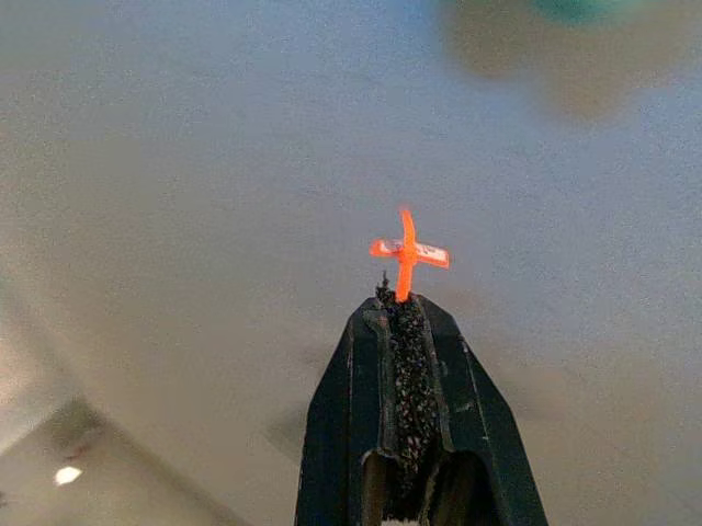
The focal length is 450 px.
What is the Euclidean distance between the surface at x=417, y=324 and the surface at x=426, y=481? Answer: 3.1 cm.
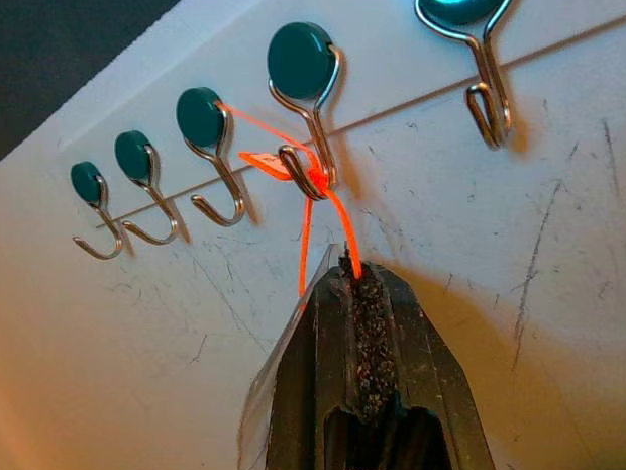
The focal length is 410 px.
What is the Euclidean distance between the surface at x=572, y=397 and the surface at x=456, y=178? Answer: 6.5 cm.
